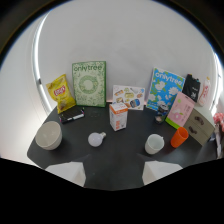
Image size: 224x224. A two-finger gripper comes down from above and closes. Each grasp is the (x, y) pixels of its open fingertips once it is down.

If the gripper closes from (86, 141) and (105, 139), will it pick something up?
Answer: Yes

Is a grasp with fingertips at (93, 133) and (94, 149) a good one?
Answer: Yes

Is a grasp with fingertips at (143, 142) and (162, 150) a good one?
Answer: Yes

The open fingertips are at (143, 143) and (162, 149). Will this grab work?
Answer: Yes

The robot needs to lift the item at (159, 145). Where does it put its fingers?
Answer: [[145, 139], [161, 151]]

